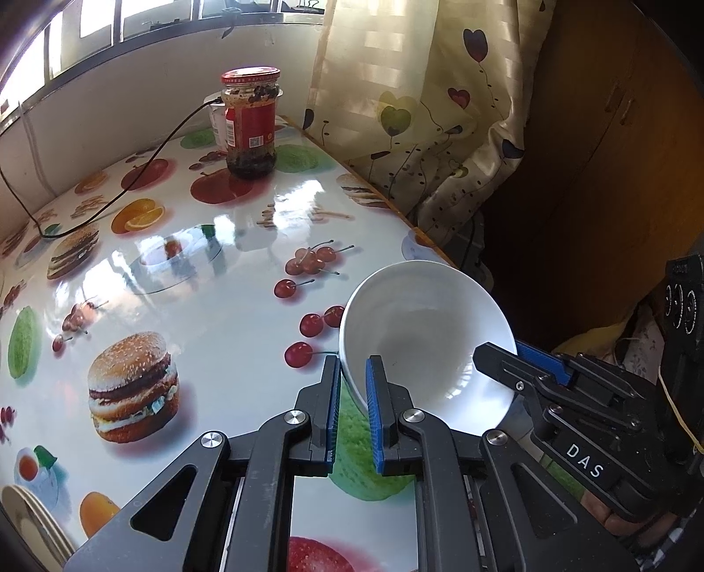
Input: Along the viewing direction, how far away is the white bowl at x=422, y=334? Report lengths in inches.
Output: about 6.2 in
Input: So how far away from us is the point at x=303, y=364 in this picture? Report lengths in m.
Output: about 0.184 m
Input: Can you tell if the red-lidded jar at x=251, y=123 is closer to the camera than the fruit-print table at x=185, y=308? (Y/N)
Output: N
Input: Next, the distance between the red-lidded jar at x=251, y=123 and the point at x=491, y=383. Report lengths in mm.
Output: about 326 mm
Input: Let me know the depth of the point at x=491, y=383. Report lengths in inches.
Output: about 5.7 in
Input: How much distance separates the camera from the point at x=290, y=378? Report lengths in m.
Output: about 0.177 m
